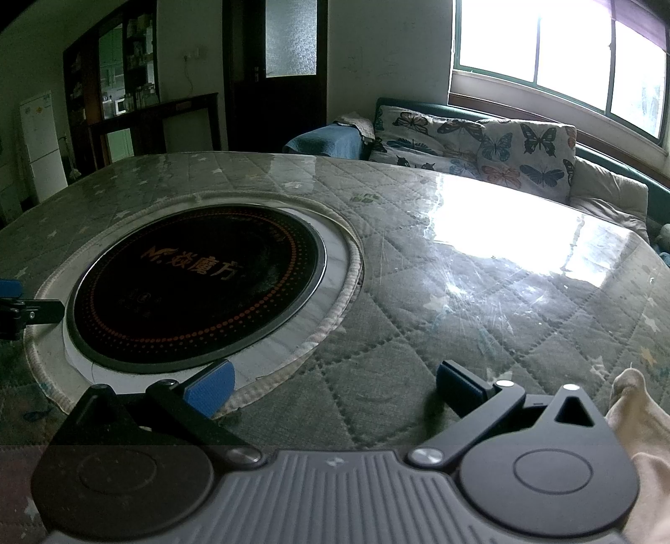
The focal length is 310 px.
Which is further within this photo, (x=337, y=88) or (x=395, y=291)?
(x=337, y=88)

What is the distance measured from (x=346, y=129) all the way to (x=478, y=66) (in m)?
1.549

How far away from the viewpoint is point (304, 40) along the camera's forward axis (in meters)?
1.858

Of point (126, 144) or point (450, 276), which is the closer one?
point (450, 276)

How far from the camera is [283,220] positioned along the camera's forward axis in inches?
11.84

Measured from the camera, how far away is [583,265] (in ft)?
0.823

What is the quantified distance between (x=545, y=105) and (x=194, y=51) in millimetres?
2862

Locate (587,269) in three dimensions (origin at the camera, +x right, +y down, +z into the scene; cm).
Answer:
(26.0, -2.1, 24.5)

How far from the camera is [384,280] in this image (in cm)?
22.2

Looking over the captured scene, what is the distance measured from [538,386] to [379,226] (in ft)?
0.658

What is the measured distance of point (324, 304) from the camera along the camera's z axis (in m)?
0.202

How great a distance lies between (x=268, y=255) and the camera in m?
0.253

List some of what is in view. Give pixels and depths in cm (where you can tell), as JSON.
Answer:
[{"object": "beige garment", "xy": [641, 423]}, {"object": "cooktop", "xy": [197, 289], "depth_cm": 21.6}]

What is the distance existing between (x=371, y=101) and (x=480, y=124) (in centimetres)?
73.1

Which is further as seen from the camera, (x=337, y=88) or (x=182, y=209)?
(x=337, y=88)

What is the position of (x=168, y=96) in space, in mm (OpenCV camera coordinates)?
(-1534, -1755, 2097)

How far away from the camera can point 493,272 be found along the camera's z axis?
234mm

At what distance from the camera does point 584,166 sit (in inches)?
48.37
